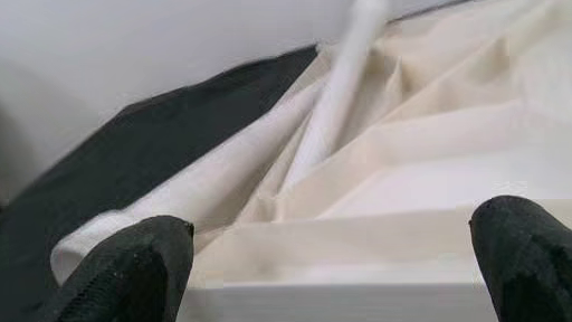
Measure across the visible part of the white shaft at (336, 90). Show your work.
Physical size ≈ 2.3 cm
Edges: (325, 86), (353, 97)
Size in the image = √((353 - 325)² + (97 - 86)²) = 30 px
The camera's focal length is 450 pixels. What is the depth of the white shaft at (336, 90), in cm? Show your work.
Depth = focal length × physical size / size in the image = 450 × 2.3 / 30 = 34.5 cm
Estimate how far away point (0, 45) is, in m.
0.86
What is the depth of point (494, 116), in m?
0.26
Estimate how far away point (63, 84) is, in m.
0.87
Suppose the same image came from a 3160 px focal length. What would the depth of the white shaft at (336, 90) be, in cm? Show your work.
Depth = focal length × physical size / size in the image = 3160 × 2.3 / 30 = 242.3 cm
